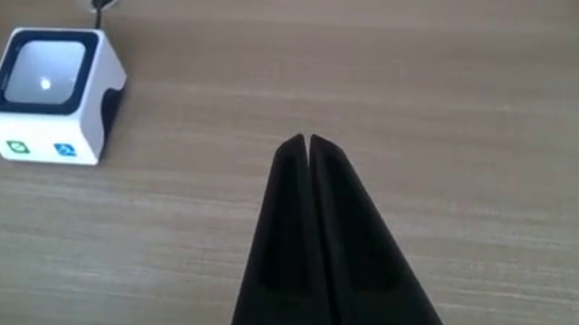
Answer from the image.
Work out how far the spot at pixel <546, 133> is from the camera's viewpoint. 41.1 cm.
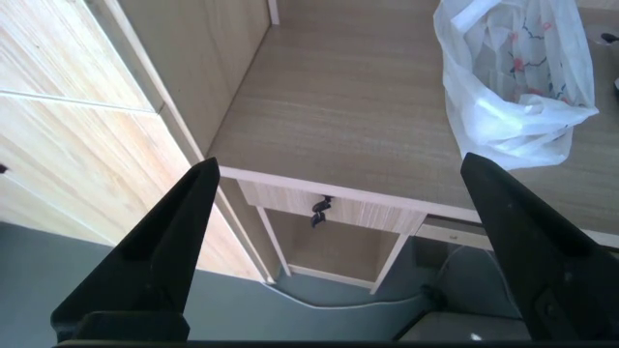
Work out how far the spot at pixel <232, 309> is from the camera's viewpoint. 92.3 cm.
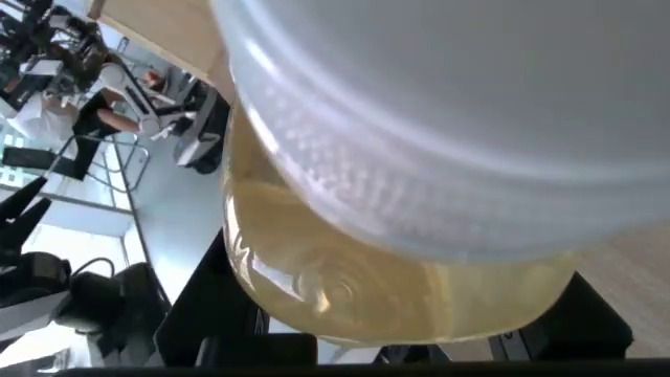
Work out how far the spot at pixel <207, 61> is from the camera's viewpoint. 83.0 cm.
